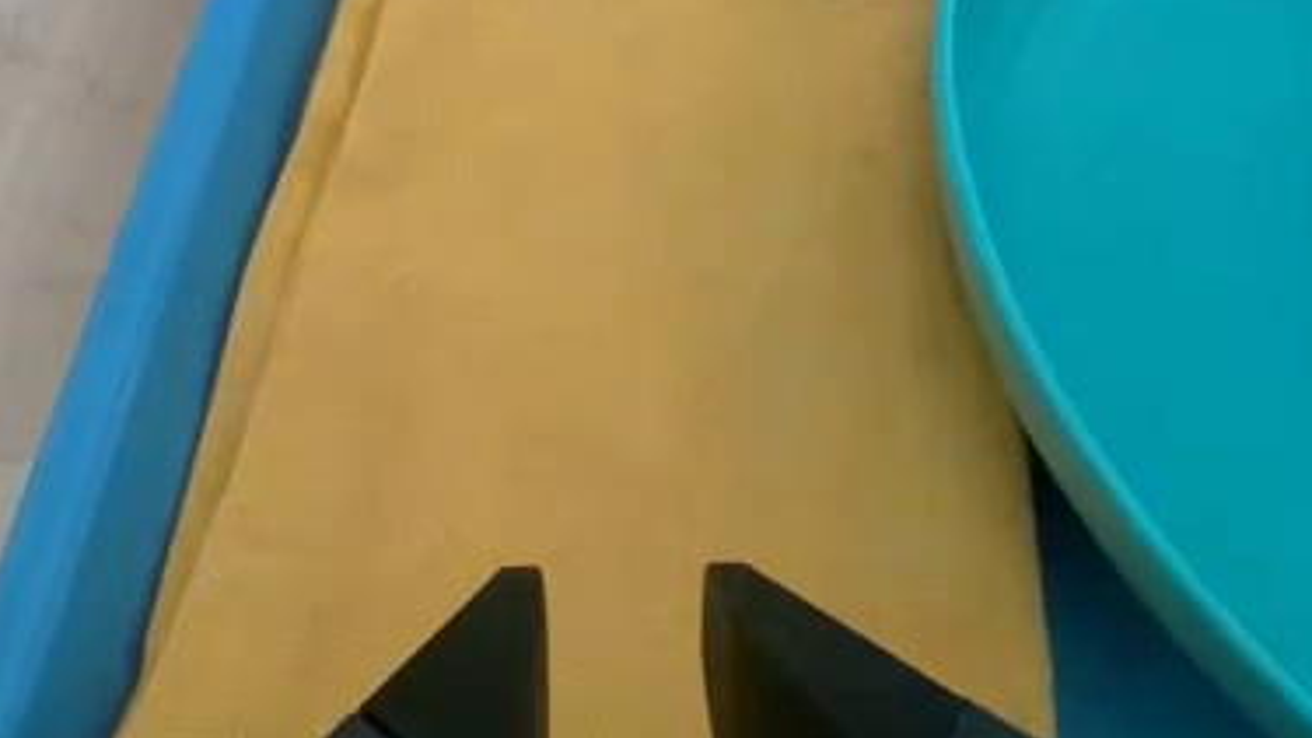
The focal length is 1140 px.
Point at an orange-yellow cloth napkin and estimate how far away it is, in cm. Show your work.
Location: (603, 288)
Opposite edges: (246, 283), (1033, 521)
Apparent size = √((1033 − 246)² + (521 − 283)²) = 822 px
Actual size ≈ 11.6 cm
Distance from the camera = focal length × actual size ÷ apparent size = 1140 × 11.6 ÷ 822 = 16.1 cm
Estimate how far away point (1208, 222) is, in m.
0.181
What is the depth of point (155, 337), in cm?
15.6
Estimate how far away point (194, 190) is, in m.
0.167
